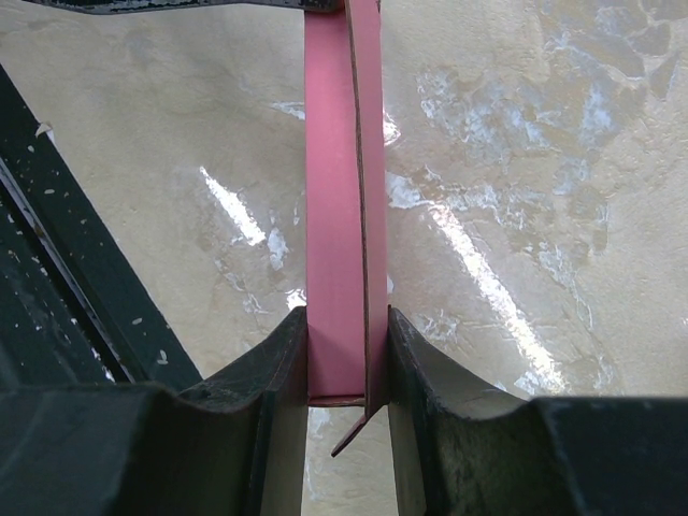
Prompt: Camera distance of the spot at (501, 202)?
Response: 209 millimetres.

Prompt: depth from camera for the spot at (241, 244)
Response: 220 millimetres.

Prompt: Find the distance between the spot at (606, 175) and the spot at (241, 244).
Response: 186 millimetres.

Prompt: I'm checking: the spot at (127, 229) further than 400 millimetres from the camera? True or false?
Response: False.

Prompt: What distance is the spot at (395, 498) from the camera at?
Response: 214 millimetres.

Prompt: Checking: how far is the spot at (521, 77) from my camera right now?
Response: 208 millimetres.

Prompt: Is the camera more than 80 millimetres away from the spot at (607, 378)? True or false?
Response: True.

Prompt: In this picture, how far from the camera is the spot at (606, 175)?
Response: 204 millimetres.

